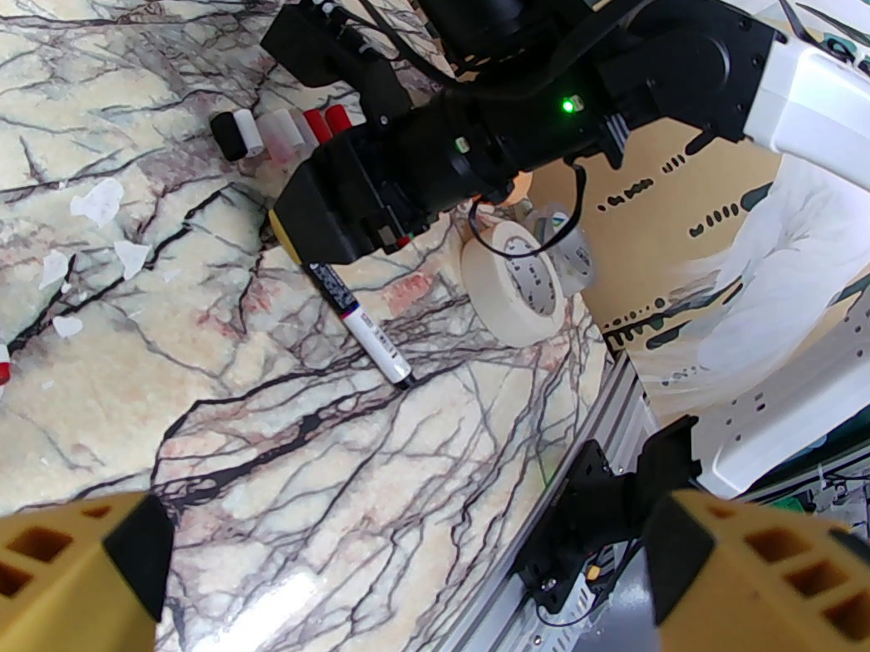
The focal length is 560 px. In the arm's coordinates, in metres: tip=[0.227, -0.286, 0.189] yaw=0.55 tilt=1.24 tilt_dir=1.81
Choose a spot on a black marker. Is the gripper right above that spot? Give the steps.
Black marker: at (359, 321)
Going straight down, the gripper lands at: (116, 544)
Offset right in the image ~ 0.125 m
Offset up in the image ~ 0.163 m
Image right, in the arm's axes = (cos(yaw), sin(yaw)) = (cos(0.55), sin(0.55)) = (0.853, 0.523)
Image up, in the arm's axes = (-sin(yaw), cos(yaw)) = (-0.523, 0.853)
Move = offset right * image right + offset up * image up = 0.125 * (0.853, 0.523) + 0.163 * (-0.523, 0.853) = (0.021, 0.204) m
Target = tip + move = (0.227, -0.286) + (0.021, 0.204) = (0.248, -0.082) m
Distance to move = sqrt(0.021**2 + 0.204**2) = 0.205 m
Lined up (within 0.02 m)? 0.205 >= 0.02, so no
